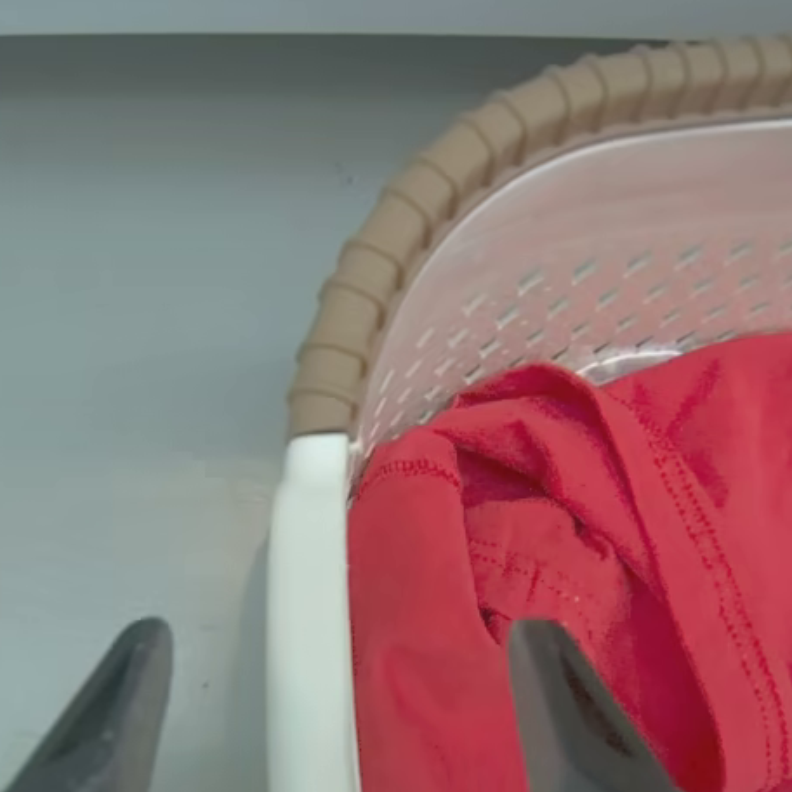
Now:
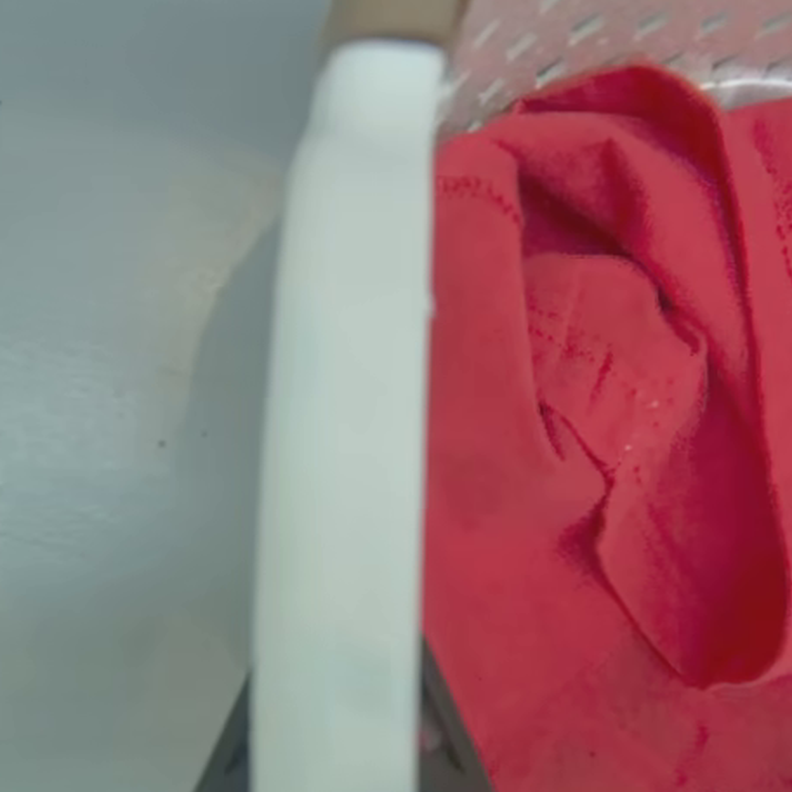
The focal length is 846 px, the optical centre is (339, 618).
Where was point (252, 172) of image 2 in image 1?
[260, 473]
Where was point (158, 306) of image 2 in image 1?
[196, 580]
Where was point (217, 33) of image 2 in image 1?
[225, 380]
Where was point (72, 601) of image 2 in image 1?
out of view
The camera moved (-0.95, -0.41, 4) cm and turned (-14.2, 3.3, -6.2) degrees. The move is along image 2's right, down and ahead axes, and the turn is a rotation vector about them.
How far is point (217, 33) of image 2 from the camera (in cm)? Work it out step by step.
Same point in image 1: (225, 380)
Lens distortion: too large to triangulate
Depth by eye ~ 18.2 cm
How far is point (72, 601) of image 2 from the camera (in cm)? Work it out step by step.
Same point in image 1: out of view, so can't triangulate
Depth by eye ~ 20.3 cm
